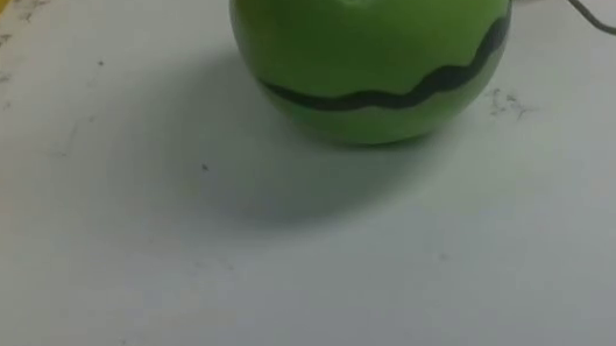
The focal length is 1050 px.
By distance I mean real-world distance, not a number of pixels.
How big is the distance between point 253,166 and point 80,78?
70mm

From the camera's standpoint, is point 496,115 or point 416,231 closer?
point 416,231

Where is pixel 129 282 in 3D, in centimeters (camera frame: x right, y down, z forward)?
(-4.5, 2.8, 27.5)

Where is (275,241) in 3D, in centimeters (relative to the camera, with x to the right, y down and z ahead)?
(-0.8, 1.8, 27.8)

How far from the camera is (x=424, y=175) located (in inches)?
11.31

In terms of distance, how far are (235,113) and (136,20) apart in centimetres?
5.9

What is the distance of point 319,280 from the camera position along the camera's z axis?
268mm

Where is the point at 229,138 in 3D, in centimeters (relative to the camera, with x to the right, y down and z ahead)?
(-2.2, -1.0, 30.6)

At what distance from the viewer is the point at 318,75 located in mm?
256

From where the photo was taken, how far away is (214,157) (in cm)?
30.1

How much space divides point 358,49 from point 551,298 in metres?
0.076

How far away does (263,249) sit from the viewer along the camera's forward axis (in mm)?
277

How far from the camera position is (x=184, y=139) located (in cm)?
30.7

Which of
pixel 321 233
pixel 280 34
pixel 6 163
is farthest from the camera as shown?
pixel 6 163

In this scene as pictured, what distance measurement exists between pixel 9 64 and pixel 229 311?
0.126 meters

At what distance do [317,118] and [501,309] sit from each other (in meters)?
0.066

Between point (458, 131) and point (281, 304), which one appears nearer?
point (281, 304)

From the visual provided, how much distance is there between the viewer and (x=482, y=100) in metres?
0.303

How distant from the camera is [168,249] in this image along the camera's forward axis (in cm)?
28.1

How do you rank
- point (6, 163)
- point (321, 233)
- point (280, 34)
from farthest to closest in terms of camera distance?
point (6, 163), point (321, 233), point (280, 34)

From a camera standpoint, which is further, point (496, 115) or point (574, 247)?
point (496, 115)

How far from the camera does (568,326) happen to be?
0.250 meters

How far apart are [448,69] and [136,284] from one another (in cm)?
9.6
